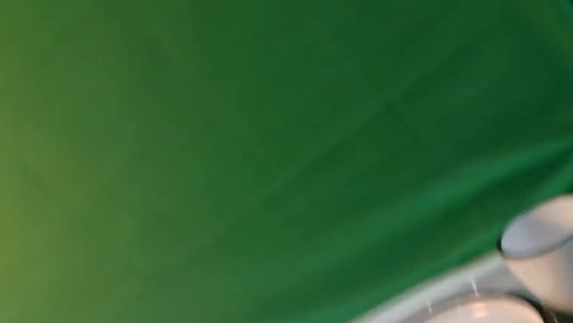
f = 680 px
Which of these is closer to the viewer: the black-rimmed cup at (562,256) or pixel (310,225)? black-rimmed cup at (562,256)
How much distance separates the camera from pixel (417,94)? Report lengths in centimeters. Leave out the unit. 63.7
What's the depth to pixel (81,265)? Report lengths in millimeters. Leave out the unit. 753
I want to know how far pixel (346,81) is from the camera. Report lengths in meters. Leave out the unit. 0.643
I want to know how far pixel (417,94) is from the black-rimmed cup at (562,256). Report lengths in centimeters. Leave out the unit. 22.7
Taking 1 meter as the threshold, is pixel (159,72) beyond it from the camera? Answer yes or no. No
